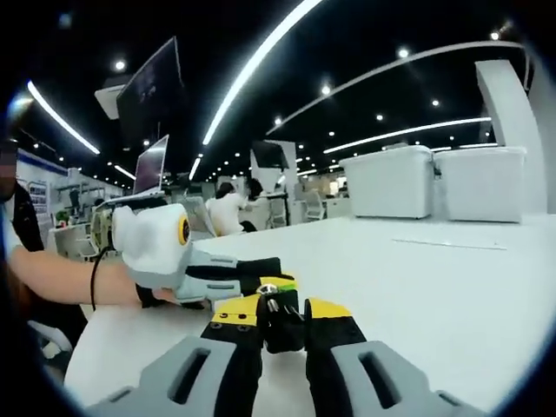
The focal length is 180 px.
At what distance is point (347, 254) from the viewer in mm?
343

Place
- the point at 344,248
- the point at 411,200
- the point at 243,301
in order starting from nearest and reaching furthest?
the point at 243,301, the point at 344,248, the point at 411,200

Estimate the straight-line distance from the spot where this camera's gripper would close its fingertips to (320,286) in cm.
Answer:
11.4

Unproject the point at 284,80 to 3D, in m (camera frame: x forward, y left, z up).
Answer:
(2.583, 0.024, 2.218)

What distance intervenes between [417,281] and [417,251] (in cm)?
12.7

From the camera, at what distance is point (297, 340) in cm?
8.9

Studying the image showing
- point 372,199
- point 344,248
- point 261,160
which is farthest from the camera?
point 261,160

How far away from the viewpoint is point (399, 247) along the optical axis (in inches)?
12.76

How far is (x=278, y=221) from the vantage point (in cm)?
260.9

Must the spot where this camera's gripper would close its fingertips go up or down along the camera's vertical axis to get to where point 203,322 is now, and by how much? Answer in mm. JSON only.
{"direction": "down", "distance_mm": 61}

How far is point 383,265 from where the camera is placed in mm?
258

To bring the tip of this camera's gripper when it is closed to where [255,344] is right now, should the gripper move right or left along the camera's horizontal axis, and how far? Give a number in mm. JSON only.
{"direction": "left", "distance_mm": 24}

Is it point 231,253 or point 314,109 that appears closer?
point 231,253

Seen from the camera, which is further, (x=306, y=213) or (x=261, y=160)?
(x=306, y=213)

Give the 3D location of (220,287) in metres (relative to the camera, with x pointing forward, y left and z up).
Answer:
(0.157, 0.063, -0.076)

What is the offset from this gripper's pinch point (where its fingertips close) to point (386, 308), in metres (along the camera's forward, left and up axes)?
(0.020, -0.092, -0.047)

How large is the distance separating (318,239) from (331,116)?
4354 millimetres

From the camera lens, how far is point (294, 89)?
9.361 feet

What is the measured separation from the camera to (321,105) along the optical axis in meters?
3.54

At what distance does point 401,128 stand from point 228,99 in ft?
13.98

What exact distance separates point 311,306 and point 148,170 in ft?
2.82

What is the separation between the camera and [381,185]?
0.68 metres

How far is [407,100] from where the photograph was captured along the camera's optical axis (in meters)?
2.85

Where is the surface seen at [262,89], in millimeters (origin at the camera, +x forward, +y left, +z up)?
(2779, 416, 2154)

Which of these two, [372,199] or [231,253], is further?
[372,199]

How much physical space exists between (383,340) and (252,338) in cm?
11.6

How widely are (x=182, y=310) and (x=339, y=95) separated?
13.370ft
